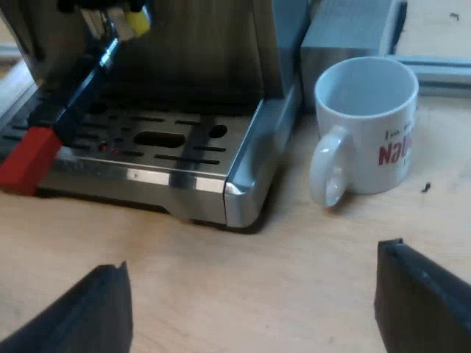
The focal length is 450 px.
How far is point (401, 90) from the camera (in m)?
0.38
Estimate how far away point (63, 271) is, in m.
0.43
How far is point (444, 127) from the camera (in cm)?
45.0
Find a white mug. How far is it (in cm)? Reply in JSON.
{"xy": [368, 129], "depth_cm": 35.1}
